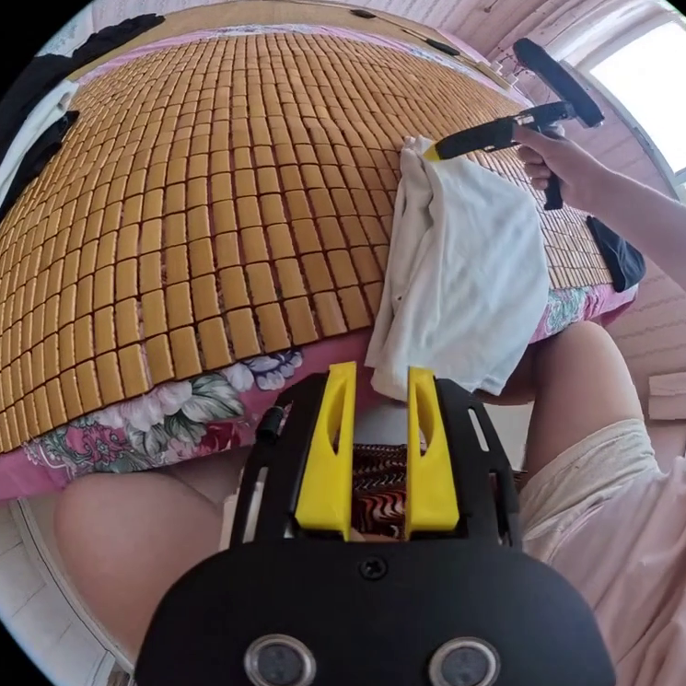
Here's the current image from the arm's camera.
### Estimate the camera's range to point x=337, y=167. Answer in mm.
approximately 279 mm

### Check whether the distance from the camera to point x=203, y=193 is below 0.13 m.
nope

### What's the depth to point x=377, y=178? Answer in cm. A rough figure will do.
approximately 29 cm

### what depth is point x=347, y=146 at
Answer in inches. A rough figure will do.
approximately 11 in

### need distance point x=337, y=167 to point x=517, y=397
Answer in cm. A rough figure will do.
approximately 49 cm

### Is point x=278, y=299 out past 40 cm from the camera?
nope

